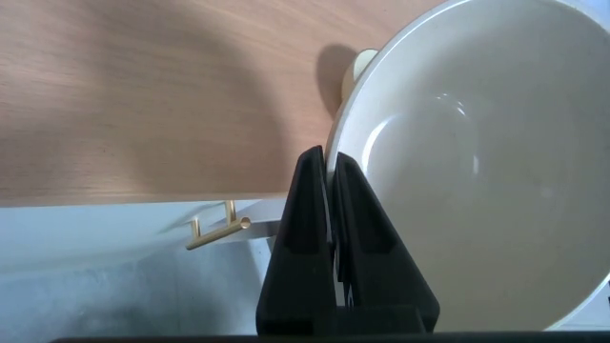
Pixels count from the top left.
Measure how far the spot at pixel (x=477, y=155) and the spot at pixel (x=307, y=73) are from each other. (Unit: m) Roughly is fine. Around 0.16m.
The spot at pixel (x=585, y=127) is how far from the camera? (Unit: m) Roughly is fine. Its depth is about 0.14m.
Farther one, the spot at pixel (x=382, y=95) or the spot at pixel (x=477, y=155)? The spot at pixel (x=477, y=155) is further.
